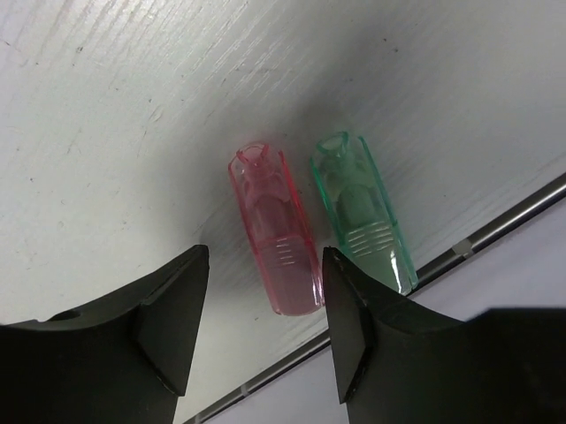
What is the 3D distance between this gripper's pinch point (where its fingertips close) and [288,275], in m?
0.014

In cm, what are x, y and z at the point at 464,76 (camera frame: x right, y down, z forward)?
(6.2, -4.6, 11.3)

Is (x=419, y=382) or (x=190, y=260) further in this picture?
(x=190, y=260)

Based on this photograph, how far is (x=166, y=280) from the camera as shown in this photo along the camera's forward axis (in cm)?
10.3

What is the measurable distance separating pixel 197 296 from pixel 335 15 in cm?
10.8

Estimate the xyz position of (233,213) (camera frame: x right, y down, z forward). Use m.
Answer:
(-0.018, -0.001, 0.142)

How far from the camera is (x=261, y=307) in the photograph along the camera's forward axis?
177 mm

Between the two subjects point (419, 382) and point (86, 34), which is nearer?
point (419, 382)

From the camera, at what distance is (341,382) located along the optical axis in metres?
0.104

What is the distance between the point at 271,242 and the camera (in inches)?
5.34

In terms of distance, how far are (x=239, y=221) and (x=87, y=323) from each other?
8.3 cm

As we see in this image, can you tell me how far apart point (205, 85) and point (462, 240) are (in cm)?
12.8

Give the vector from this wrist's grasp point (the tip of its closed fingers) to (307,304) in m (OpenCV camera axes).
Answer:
(0.019, 0.023, 0.007)

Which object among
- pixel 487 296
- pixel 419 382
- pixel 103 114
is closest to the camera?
pixel 419 382

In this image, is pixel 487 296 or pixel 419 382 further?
pixel 487 296

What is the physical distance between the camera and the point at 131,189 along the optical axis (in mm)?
133

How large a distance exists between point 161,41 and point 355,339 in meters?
0.101

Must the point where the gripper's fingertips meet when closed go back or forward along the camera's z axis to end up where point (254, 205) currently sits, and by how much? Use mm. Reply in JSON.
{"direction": "back", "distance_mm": 21}

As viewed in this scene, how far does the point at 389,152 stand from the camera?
0.421 ft

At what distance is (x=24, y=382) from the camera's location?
49mm

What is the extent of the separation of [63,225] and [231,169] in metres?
0.077

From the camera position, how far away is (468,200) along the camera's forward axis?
14.3cm

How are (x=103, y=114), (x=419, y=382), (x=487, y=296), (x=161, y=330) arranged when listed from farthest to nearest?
(x=487, y=296), (x=103, y=114), (x=161, y=330), (x=419, y=382)

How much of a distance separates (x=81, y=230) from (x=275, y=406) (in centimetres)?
17.0

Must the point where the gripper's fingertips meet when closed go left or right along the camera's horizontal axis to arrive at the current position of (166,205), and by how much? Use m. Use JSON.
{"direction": "left", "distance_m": 0.038}

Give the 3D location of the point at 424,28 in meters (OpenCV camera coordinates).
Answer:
(0.045, -0.057, 0.105)

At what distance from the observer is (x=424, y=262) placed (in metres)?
0.163
